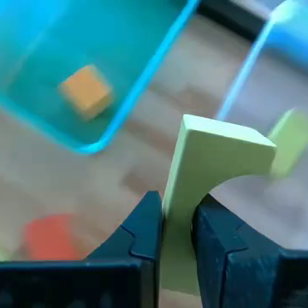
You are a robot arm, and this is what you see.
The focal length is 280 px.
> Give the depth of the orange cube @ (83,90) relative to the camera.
0.224 metres.
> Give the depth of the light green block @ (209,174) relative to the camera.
0.082 metres.
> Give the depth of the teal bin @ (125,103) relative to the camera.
0.258 metres.
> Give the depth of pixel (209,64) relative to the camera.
0.273 metres.
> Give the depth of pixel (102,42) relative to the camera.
0.266 metres.
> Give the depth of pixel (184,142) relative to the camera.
0.080 metres.
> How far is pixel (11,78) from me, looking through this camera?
0.252 metres.
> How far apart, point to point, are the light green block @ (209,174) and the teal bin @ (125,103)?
0.189 metres.
